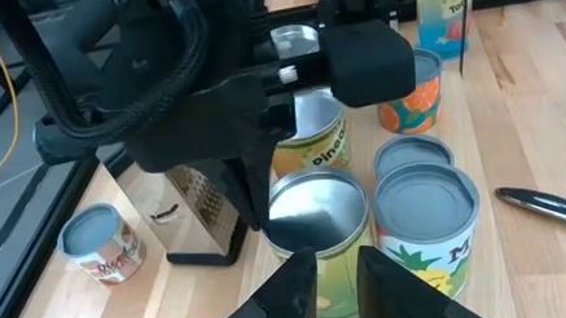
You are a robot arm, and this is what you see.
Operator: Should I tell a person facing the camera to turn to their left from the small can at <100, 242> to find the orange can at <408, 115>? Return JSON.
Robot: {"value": "yes"}
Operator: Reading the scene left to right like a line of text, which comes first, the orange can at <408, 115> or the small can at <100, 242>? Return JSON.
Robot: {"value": "the small can"}
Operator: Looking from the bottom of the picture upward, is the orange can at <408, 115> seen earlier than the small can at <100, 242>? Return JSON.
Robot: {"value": "no"}
